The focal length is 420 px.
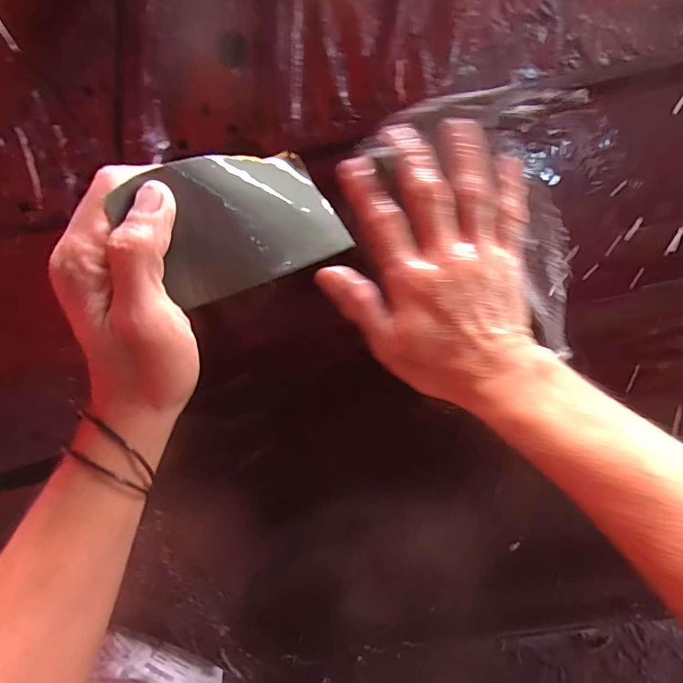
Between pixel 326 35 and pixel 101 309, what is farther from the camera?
pixel 326 35

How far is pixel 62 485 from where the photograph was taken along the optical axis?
0.690 feet

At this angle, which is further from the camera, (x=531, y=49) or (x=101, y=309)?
(x=531, y=49)

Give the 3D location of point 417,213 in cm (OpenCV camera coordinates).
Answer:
(5.0, -8.5, 27.8)

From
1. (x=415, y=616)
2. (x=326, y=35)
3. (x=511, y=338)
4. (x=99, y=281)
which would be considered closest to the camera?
(x=99, y=281)

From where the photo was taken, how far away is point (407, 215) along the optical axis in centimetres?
28.1

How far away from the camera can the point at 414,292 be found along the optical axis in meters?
0.27

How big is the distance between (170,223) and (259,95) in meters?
0.17

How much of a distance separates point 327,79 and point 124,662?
655mm

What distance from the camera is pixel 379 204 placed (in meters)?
0.28

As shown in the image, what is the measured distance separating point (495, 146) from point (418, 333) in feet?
0.47

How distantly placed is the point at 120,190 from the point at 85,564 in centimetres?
18.4

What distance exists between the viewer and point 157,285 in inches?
7.75

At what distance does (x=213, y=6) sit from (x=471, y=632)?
3.570ft

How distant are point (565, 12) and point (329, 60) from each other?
6.58 inches

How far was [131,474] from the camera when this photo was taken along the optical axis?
0.23 m

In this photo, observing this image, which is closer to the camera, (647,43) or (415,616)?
(647,43)

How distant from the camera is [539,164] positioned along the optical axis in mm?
296

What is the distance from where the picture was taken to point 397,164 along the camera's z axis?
0.28 metres

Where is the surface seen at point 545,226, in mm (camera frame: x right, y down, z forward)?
(149, -84, 306)

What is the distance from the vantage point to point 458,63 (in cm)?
29.8

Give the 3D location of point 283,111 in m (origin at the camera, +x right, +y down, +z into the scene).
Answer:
(-0.043, -0.170, 0.309)

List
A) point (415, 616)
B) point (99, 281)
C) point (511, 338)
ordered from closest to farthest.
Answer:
point (99, 281)
point (511, 338)
point (415, 616)
